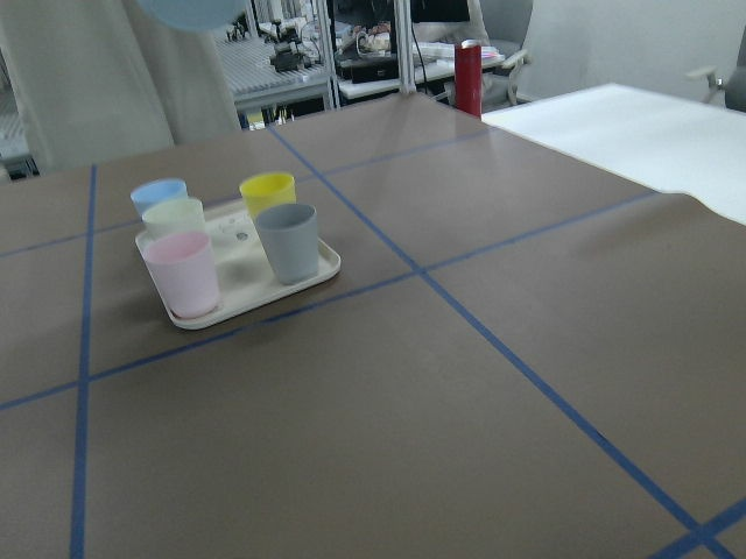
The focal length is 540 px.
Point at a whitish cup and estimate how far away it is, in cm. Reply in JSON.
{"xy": [180, 261], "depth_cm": 59.5}
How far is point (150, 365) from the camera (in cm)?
57.5
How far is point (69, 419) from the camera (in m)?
0.517
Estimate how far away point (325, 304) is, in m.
0.636
